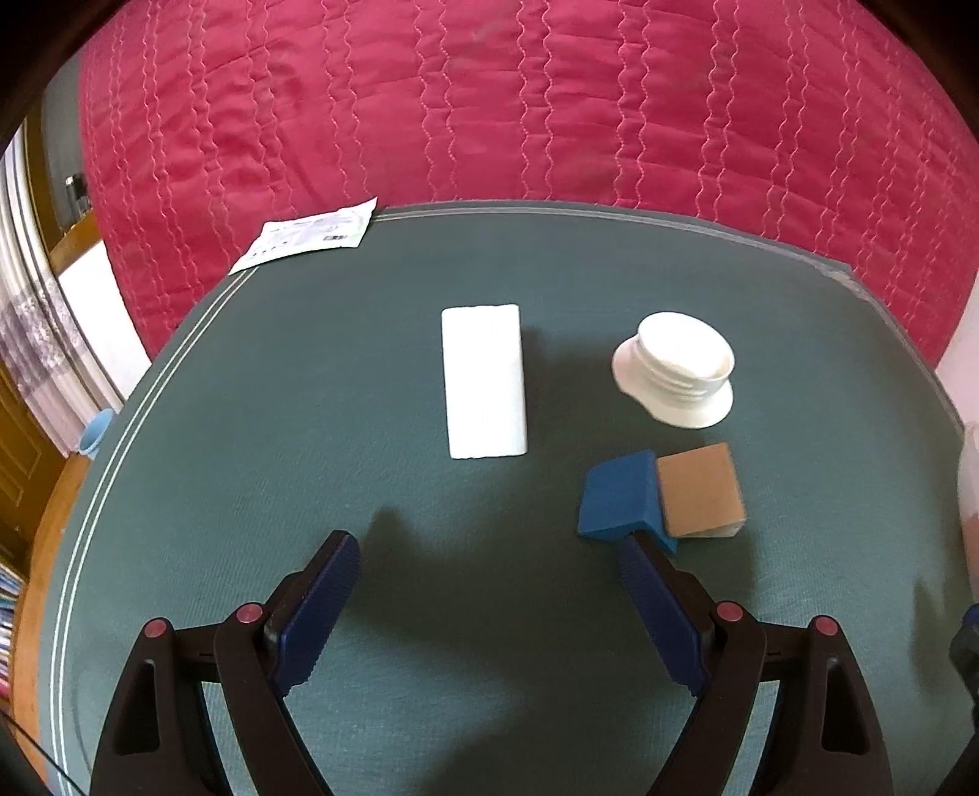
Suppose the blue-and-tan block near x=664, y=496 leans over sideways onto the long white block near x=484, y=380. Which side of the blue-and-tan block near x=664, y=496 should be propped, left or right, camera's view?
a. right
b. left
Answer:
b
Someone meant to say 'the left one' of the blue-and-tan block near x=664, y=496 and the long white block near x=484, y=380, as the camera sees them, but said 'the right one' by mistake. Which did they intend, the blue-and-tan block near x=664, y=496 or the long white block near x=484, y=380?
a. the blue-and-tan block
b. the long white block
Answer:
b
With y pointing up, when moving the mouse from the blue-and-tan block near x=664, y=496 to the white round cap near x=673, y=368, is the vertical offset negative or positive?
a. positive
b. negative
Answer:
a
